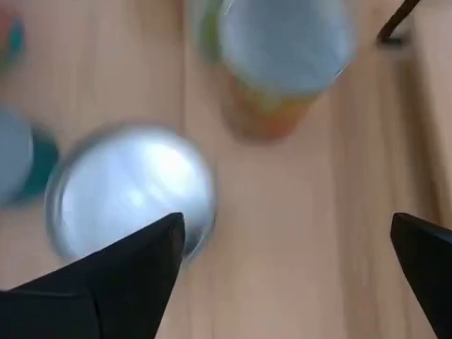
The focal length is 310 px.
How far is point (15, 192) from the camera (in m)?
0.18
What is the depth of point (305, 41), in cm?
14.2
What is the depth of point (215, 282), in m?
0.21
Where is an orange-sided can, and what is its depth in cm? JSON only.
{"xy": [280, 56], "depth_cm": 14.0}
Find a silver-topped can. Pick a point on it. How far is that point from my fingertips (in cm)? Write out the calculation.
Where the fingertips would meet: pixel (294, 222), depth ~ 10.9 cm
Silver-topped can: pixel (130, 194), depth ~ 12.1 cm
Forward = object depth - fingertip depth = 12.1 - 10.9 = 1.2 cm
Right of the fingertips ~ -6.4 cm
Down from the fingertips ~ -0.9 cm
Total distance = sqrt(forward**2 + right**2 + down**2) = sqrt(1.2**2 + (-6.4)**2 + (-0.9)**2) = 6.6 cm
